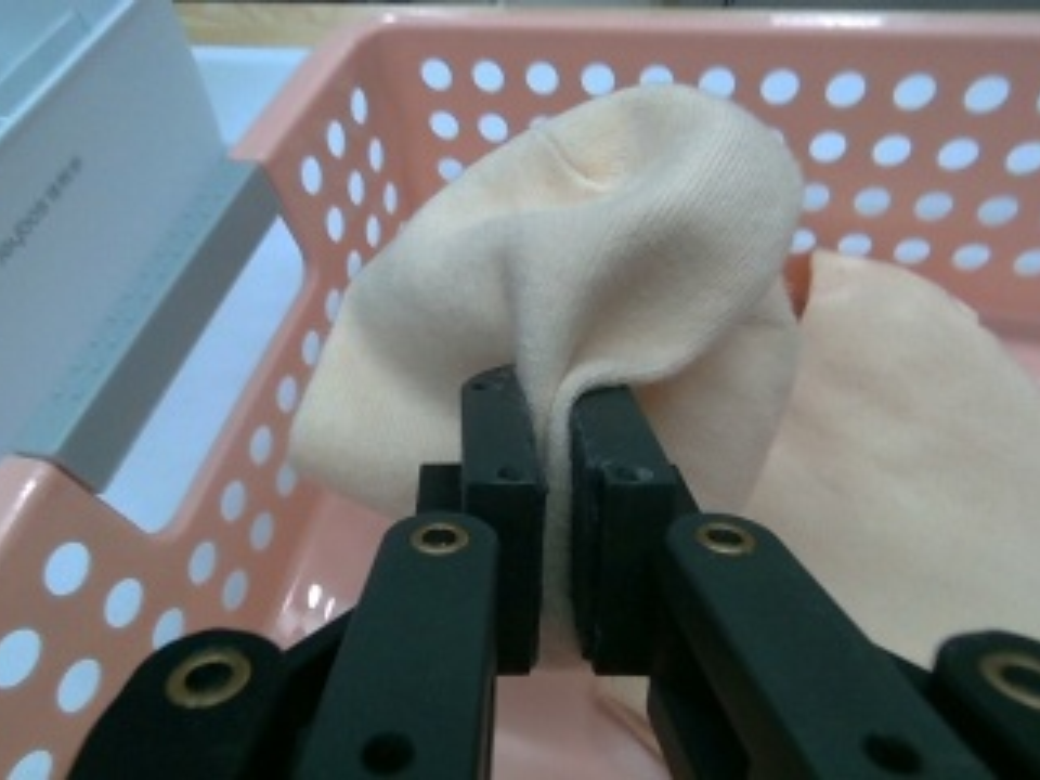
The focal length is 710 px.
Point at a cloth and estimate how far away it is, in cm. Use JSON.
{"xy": [583, 268], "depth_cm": 9.4}
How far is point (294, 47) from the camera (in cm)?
36.0
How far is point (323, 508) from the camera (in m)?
0.194
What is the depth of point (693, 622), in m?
0.066
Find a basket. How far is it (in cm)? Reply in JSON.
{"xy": [973, 128], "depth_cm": 16.9}
